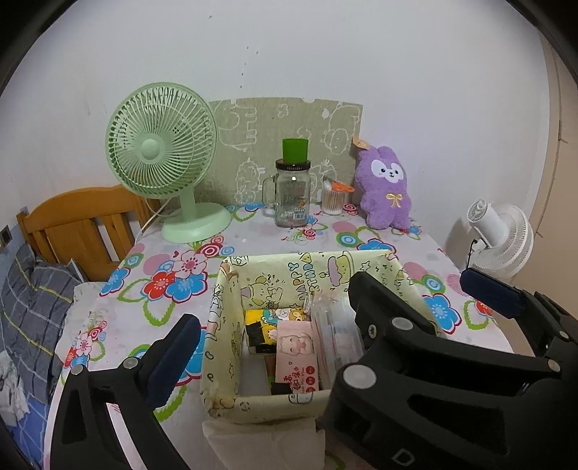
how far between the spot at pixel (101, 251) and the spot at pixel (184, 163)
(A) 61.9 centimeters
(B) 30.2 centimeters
A
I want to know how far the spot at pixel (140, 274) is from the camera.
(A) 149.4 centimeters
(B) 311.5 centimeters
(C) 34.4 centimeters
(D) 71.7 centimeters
C
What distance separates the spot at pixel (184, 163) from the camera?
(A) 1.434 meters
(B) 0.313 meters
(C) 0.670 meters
B
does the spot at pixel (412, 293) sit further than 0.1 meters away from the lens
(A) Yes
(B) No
A
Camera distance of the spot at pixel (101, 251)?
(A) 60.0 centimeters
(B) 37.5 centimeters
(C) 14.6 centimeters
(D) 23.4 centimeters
A
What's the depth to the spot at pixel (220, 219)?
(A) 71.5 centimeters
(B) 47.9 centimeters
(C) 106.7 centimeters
B
